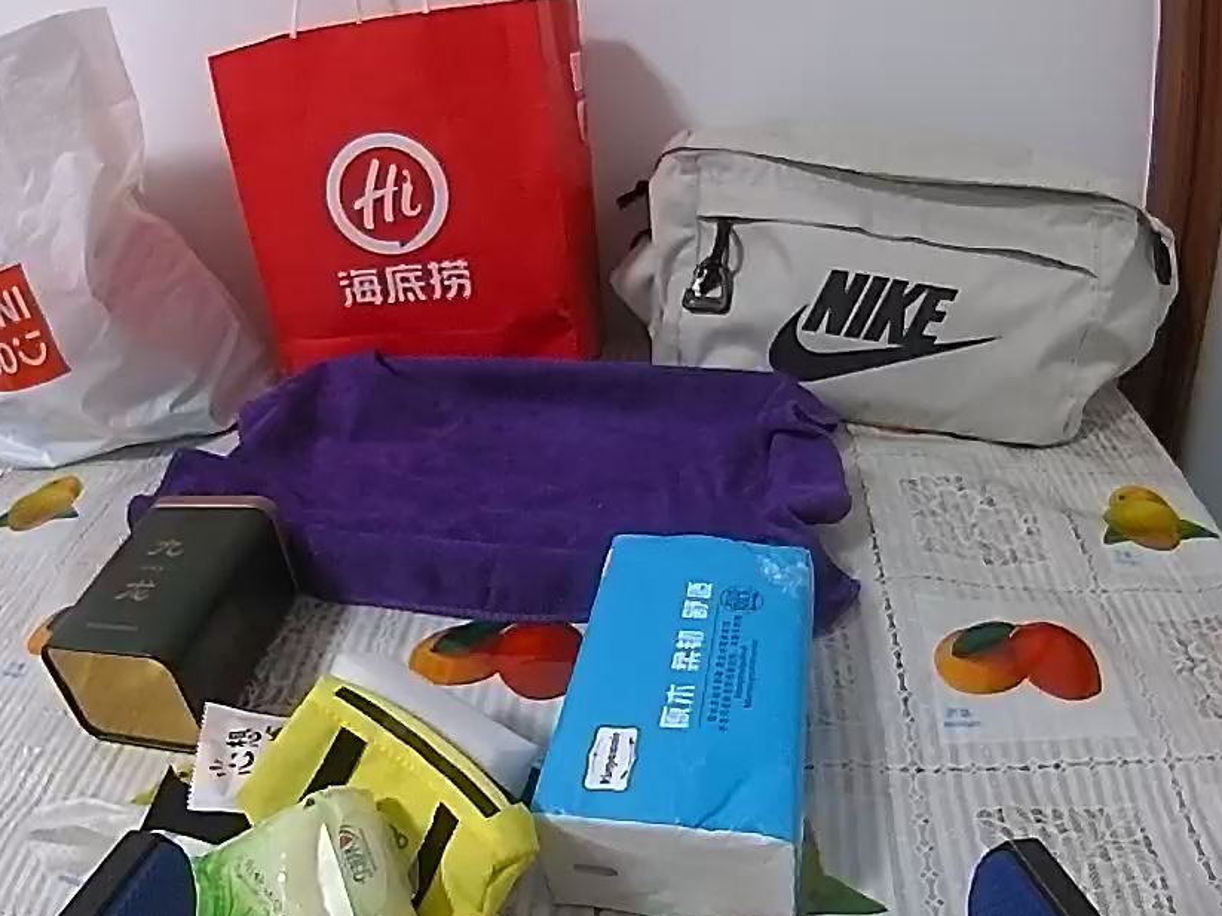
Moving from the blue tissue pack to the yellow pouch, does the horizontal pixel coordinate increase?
no

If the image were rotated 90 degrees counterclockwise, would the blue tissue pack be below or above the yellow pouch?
above

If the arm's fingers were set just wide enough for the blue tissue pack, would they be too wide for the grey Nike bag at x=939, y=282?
no

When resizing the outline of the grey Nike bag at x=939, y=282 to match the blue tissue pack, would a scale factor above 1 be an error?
yes

